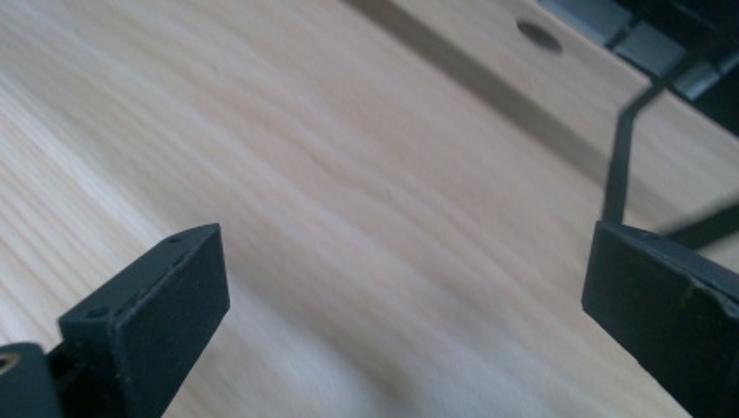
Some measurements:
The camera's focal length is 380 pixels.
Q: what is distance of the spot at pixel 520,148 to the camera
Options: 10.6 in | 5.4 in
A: 10.6 in
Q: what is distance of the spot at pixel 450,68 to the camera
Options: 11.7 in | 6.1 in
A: 11.7 in
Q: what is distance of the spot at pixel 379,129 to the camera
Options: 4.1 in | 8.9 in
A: 8.9 in
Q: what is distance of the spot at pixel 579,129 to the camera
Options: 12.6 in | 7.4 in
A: 12.6 in
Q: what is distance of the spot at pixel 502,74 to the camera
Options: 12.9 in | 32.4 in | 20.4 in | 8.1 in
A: 12.9 in
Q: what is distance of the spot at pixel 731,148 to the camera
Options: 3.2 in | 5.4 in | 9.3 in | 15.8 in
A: 15.8 in
